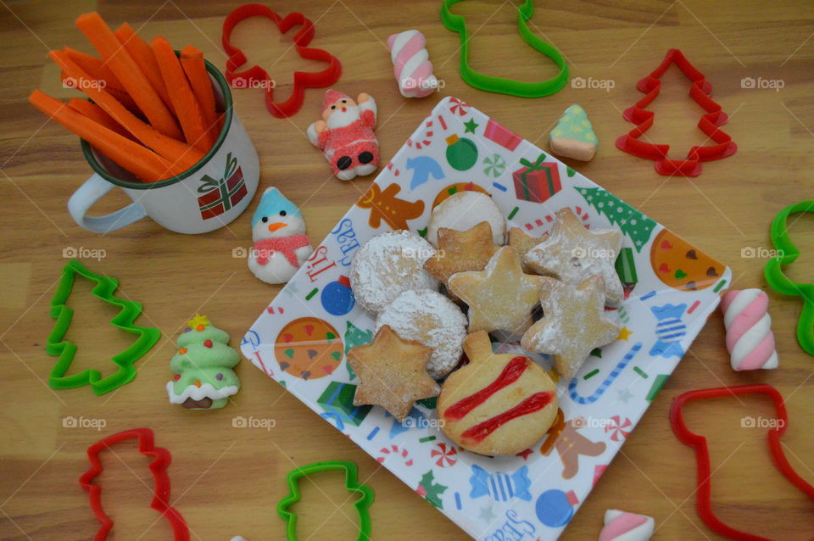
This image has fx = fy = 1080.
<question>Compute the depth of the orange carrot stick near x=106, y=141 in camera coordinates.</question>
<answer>60.6 centimeters</answer>
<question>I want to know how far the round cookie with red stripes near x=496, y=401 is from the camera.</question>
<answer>59.0 centimeters</answer>
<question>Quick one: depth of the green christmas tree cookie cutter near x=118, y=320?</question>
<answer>65.4 centimeters</answer>
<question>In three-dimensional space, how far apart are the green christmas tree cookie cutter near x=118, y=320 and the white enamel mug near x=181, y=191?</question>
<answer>9.4 centimeters</answer>
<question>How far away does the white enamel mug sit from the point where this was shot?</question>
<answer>62.4 centimeters</answer>
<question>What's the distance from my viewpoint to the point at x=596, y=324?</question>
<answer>59.2 centimeters</answer>
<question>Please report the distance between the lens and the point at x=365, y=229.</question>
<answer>63.9 centimeters</answer>
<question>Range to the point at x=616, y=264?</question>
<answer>62.1 centimeters</answer>
